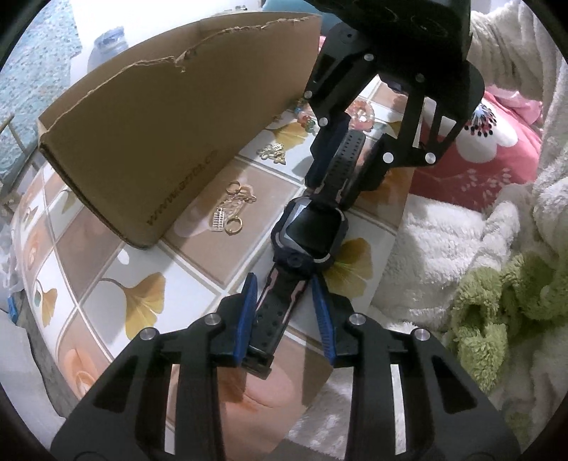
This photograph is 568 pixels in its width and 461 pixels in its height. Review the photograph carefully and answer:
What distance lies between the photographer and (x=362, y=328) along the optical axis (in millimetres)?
72

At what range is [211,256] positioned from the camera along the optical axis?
0.140 metres

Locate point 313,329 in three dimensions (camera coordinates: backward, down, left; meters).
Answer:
(-0.117, 0.060, -0.016)

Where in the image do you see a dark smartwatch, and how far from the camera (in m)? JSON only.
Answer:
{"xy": [307, 232], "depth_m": 0.133}

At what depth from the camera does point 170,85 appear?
3.49 inches

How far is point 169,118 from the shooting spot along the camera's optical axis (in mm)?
103

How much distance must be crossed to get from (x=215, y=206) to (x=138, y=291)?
8.7 cm

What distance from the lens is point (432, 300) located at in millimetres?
172

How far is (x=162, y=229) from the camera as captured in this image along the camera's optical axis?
144 millimetres

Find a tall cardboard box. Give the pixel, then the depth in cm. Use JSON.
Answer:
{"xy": [170, 124], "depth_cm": 10.6}

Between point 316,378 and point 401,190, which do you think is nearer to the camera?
point 316,378

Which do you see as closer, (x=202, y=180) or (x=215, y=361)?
(x=215, y=361)

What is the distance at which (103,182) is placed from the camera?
3.24 inches

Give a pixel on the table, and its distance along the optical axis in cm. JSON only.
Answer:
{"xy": [199, 255], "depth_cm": 14.0}

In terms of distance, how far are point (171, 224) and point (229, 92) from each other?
109mm

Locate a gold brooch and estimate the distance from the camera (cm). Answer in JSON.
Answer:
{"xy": [272, 153], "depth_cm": 19.2}

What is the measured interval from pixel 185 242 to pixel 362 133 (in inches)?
7.74

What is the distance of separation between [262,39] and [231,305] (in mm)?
187

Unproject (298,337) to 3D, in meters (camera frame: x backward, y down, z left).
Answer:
(-0.114, 0.064, -0.007)

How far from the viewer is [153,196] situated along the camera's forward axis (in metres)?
0.122

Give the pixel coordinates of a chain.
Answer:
[231,212]
